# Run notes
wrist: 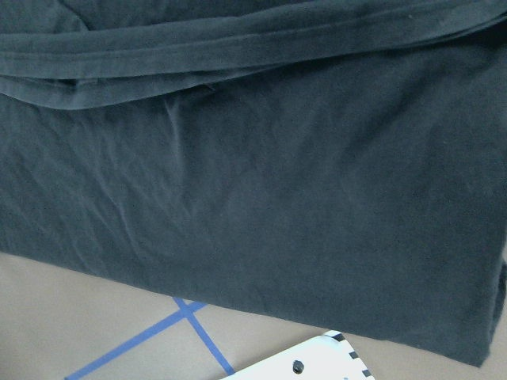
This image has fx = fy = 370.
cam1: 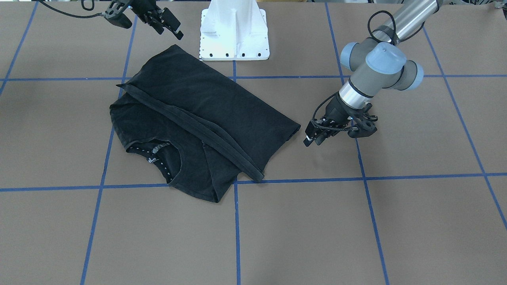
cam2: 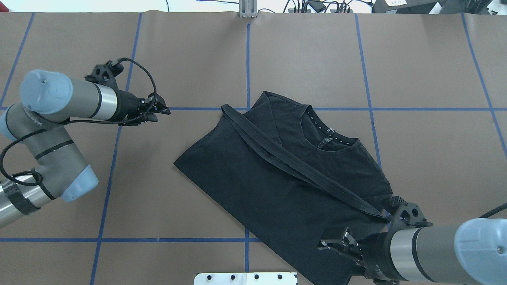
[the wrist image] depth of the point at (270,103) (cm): 29.5
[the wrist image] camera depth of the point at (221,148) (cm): 31.8
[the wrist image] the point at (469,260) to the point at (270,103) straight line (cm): 19.0
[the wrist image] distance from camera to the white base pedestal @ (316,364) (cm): 33.6
